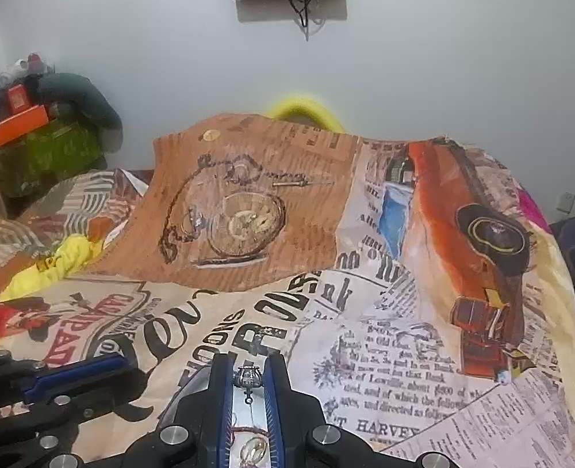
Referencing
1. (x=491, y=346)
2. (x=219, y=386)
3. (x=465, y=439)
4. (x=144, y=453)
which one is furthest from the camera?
(x=491, y=346)

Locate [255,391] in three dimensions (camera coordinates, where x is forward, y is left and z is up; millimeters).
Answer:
(233, 21, -111)

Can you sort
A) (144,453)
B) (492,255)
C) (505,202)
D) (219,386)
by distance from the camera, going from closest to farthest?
(144,453) < (219,386) < (492,255) < (505,202)

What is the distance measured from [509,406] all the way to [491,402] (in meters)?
0.018

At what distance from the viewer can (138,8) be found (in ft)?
3.991

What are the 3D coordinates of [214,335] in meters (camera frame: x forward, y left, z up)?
(0.294, 0.062, -0.087)

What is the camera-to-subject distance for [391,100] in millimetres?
1251

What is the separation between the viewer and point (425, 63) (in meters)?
1.131

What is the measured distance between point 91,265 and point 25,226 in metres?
0.533

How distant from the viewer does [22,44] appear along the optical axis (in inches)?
53.46

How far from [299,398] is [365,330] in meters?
0.214

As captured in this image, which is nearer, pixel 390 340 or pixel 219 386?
pixel 219 386

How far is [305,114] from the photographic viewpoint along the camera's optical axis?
1348mm

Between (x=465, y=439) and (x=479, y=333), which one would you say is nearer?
(x=465, y=439)

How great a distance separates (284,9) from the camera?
3.751ft

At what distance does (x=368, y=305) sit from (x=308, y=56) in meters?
1.135

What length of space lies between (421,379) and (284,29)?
1.295 m

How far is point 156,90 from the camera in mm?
1434

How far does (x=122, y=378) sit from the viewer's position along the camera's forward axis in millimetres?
154

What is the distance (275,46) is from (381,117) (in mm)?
483

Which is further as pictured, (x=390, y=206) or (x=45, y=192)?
(x=45, y=192)

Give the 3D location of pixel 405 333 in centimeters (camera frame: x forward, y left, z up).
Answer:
(29.4, -10.7, -8.4)

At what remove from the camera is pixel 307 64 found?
4.109 feet
